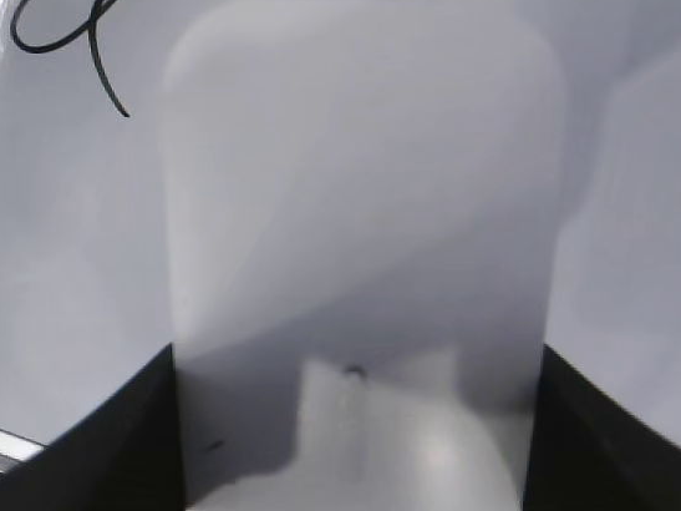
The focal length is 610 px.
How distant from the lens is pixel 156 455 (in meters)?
0.093

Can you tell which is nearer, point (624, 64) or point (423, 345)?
point (423, 345)

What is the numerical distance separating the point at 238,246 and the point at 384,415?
0.125 ft

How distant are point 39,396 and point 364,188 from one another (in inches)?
8.27

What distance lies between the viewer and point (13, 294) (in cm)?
23.8

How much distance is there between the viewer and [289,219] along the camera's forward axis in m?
0.095

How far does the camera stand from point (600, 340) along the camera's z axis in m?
0.227

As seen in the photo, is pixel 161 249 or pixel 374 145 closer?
pixel 374 145

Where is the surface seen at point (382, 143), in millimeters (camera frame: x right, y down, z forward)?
(6, -17, 92)

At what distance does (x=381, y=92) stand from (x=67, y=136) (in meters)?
0.165

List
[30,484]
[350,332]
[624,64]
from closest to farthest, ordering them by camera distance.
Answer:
1. [30,484]
2. [350,332]
3. [624,64]

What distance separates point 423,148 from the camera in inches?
3.62

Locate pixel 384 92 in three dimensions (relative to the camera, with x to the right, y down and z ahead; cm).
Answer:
(0.6, -2.4, 9.0)

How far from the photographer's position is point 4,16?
208 mm

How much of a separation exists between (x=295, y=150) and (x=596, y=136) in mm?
149

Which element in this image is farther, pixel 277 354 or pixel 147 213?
pixel 147 213

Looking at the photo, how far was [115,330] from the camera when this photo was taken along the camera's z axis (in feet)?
0.786

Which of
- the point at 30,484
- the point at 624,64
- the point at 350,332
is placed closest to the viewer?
the point at 30,484

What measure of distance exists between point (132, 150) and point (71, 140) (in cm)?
2.1

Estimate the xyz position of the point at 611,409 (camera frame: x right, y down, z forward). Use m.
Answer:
(0.040, 0.023, 0.089)

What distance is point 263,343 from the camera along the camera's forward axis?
10.1 centimetres

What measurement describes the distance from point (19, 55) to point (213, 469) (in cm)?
17.1

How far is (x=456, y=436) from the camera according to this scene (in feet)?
0.345
